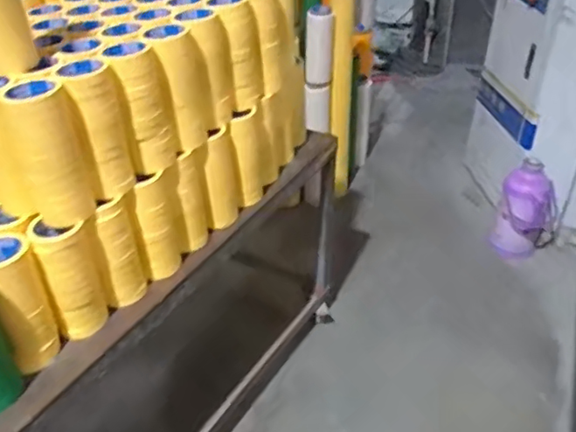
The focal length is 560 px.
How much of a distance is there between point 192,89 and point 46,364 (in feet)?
1.920

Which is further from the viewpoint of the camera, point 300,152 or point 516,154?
point 516,154

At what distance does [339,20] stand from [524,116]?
2.568 ft

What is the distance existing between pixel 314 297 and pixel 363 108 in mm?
972

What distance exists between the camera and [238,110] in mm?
1235

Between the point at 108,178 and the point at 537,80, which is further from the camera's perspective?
the point at 537,80

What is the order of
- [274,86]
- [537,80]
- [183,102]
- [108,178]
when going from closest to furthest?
[108,178] < [183,102] < [274,86] < [537,80]

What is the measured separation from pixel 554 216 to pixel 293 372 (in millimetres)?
1122

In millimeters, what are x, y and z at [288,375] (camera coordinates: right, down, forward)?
(-7, 524, 1857)

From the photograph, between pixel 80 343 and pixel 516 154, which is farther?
pixel 516 154

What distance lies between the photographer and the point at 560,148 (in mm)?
2127

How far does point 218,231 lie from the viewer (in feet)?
4.209

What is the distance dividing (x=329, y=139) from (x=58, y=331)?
2.910 feet

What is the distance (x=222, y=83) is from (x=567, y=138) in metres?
1.451

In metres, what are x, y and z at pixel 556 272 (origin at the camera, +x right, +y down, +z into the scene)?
(0.964, 0.206, 2.176)

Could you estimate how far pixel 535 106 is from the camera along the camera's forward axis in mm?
2134

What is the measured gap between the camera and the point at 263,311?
2.096m

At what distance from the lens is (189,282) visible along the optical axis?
1.174 m

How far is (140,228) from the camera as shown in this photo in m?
1.047

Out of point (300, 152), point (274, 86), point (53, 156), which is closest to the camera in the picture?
point (53, 156)

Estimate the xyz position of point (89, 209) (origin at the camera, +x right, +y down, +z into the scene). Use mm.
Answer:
(-354, -12, 964)

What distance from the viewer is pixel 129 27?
42.98 inches

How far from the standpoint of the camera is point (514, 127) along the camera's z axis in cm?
229.8
